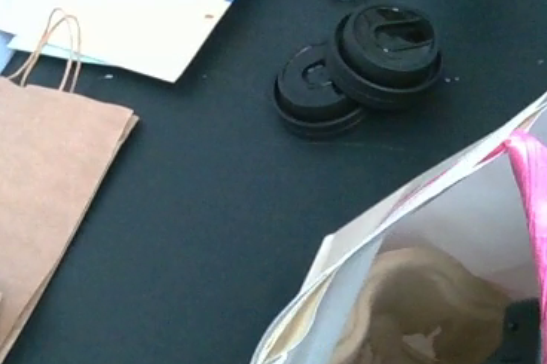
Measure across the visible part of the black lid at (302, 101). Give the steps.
Physical size ≈ 4.9 cm
Endpoints: (279, 115), (334, 84)
Apparent size = √((334 − 279)² + (115 − 84)²) = 63 px
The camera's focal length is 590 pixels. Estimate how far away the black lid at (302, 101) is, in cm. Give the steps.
Distance = focal length × physical size ÷ apparent size = 590 × 4.9 ÷ 63 = 45.9 cm
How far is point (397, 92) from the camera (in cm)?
42.3
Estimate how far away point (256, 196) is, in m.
0.463
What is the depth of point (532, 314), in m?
0.157
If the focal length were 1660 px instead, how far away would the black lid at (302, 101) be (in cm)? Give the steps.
Distance = focal length × physical size ÷ apparent size = 1660 × 4.9 ÷ 63 = 129.1 cm
